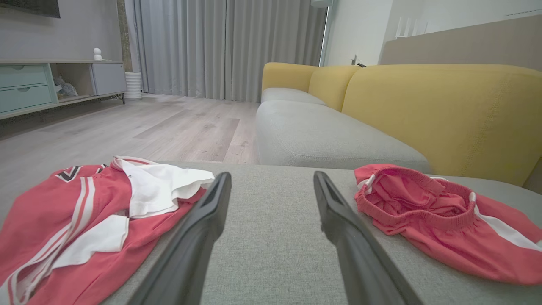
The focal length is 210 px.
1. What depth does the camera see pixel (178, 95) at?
3.52m.
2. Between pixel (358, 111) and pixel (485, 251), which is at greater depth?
Pixel (358, 111).
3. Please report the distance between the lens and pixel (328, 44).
3.08m.
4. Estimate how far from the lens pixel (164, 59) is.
3.28m.
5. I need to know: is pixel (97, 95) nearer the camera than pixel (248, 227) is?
No.
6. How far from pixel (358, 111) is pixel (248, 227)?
1.36m.
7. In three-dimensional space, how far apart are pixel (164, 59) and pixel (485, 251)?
4.04m.
